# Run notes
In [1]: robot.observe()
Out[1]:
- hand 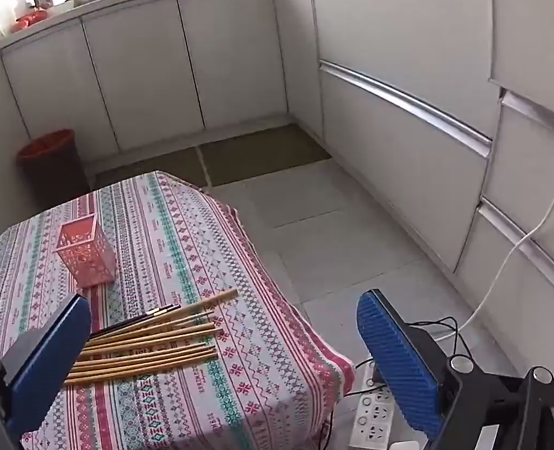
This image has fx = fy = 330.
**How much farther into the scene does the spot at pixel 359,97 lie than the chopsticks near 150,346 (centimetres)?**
45.3

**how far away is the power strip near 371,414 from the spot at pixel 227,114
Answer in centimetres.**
129.8

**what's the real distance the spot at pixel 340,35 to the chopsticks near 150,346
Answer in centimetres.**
90.2

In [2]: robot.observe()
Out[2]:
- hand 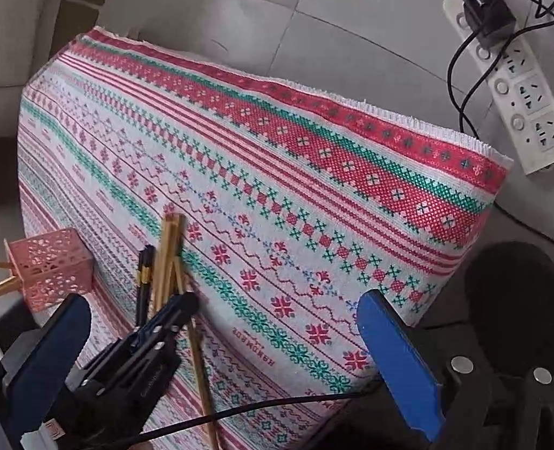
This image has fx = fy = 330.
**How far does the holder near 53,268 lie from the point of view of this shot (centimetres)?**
31.9

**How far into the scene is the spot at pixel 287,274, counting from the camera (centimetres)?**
19.5

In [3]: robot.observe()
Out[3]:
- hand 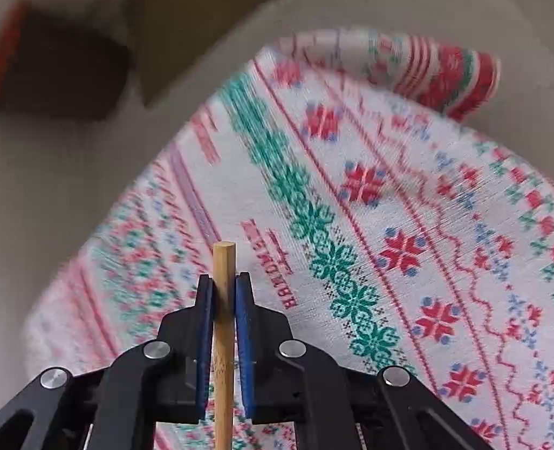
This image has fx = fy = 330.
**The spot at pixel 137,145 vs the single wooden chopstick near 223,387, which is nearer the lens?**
single wooden chopstick near 223,387

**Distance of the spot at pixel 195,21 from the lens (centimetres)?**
51.8

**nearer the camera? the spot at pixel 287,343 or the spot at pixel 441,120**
spot at pixel 287,343

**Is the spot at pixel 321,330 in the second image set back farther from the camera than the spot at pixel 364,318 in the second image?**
yes

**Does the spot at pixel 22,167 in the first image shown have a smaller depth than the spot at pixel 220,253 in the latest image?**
no

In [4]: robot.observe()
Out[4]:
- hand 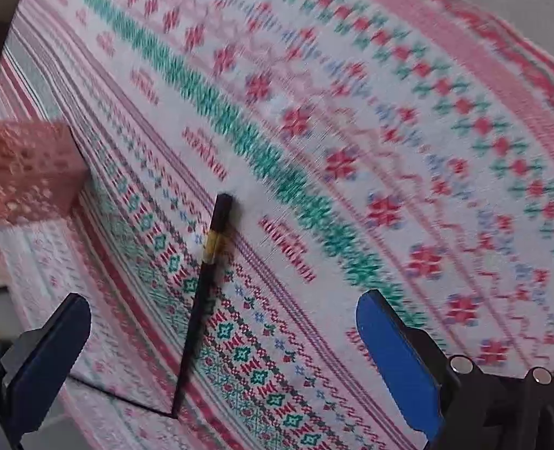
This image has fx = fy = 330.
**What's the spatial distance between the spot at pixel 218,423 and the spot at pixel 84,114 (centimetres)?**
27.4

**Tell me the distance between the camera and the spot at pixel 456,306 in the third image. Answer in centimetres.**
9.5

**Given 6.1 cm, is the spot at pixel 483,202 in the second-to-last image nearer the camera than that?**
no

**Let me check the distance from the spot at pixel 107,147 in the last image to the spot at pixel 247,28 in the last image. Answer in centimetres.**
14.4

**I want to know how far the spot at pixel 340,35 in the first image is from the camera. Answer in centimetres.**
83.5

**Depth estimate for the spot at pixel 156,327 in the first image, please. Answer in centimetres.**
43.5

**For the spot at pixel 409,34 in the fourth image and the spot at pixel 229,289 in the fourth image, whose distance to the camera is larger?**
spot at pixel 229,289 in the fourth image

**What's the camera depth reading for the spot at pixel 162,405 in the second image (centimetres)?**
35.1

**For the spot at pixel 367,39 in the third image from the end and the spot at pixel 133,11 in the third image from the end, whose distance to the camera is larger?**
spot at pixel 133,11 in the third image from the end

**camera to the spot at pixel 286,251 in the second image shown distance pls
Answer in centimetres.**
19.1

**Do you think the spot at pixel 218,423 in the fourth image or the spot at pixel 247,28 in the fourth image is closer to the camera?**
spot at pixel 247,28 in the fourth image

